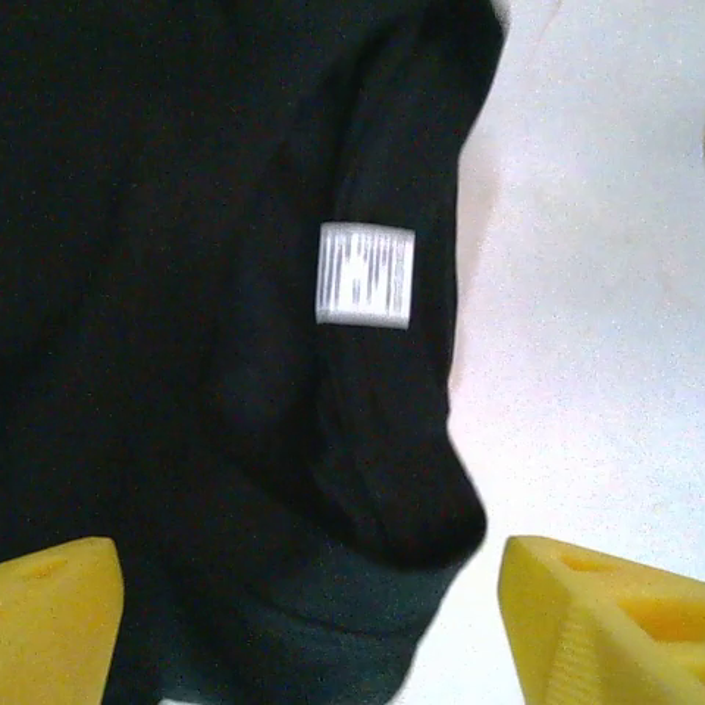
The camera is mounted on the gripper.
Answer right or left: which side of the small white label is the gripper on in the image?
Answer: left
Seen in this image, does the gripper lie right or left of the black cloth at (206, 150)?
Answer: right
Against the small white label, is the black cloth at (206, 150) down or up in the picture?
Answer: up
